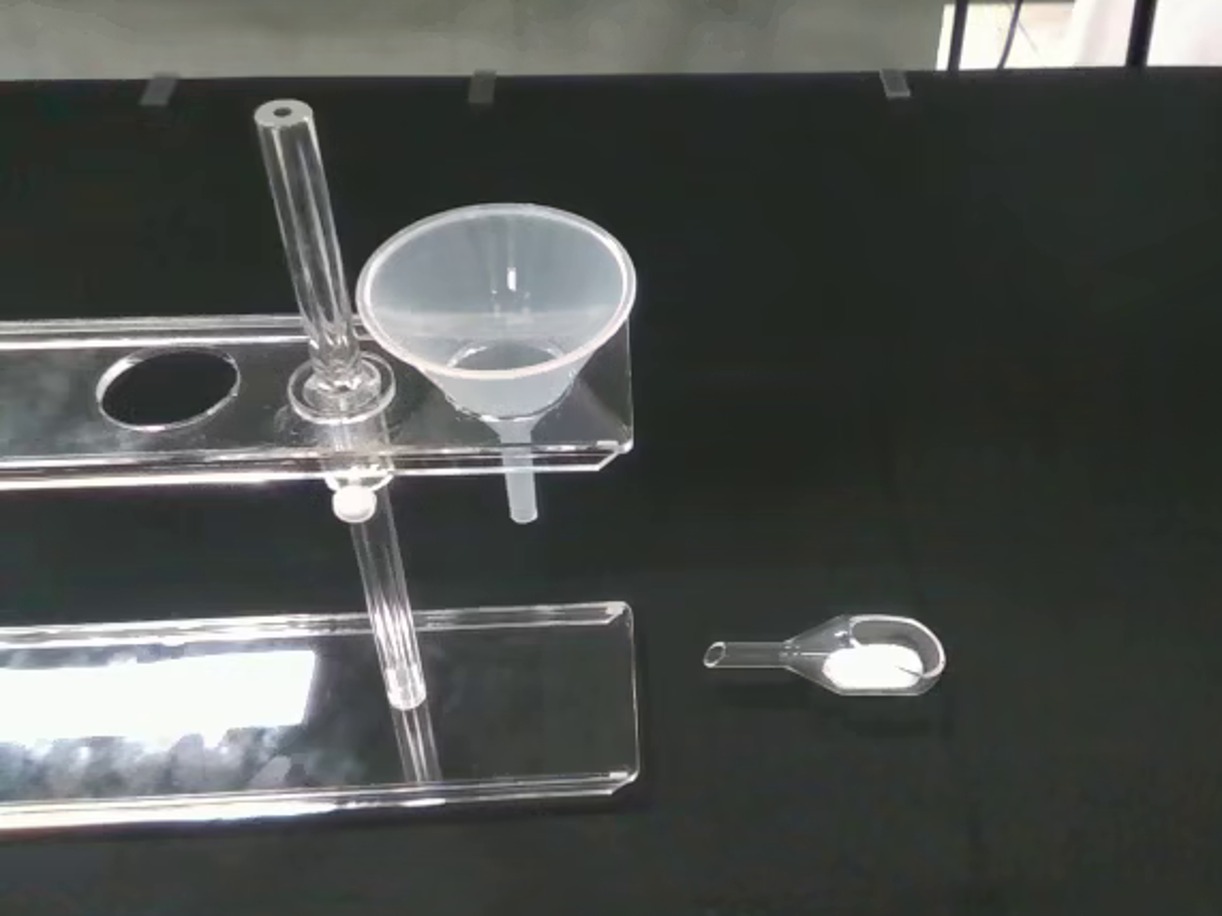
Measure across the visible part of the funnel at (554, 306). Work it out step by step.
Actual size ≈ 7.5 cm
Opposite edges: (443, 393), (624, 252)
Size in pixels = √((624 - 443)² + (393 - 252)²) = 229 px
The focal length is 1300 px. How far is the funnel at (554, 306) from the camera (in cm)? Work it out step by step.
Distance = focal length · actual size / size in pixels = 1300 · 7.5 / 229 = 42.6 cm
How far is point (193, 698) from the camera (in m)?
0.570
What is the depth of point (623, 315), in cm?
41.1
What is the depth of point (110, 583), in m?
0.620
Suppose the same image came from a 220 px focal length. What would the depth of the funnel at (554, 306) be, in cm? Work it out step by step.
Distance = focal length · actual size / size in pixels = 220 · 7.5 / 229 = 7.2 cm
